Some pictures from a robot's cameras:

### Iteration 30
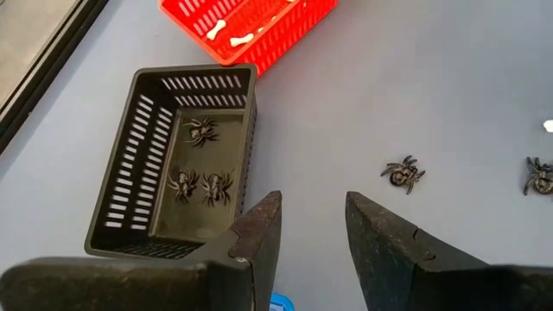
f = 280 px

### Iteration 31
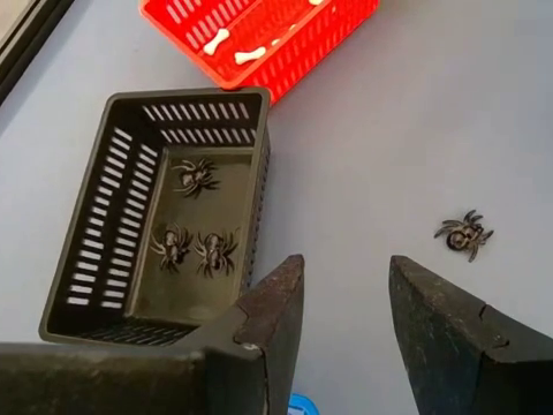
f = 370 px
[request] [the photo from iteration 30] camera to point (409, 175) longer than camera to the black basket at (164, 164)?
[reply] no
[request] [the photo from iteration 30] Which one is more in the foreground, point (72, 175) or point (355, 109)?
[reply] It looks like point (355, 109) is nearer.
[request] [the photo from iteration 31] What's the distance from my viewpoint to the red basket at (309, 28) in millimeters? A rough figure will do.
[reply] Its depth is about 236 millimetres.
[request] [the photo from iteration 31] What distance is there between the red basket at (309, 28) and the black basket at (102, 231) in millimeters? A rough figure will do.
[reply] Around 184 millimetres, point to point.
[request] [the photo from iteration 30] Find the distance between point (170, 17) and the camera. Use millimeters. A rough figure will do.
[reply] I'd say 252 millimetres.
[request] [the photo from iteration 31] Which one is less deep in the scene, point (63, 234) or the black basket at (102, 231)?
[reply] The black basket at (102, 231) is closest.
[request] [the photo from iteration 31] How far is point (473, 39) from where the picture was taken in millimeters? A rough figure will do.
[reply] I'd estimate 255 millimetres.
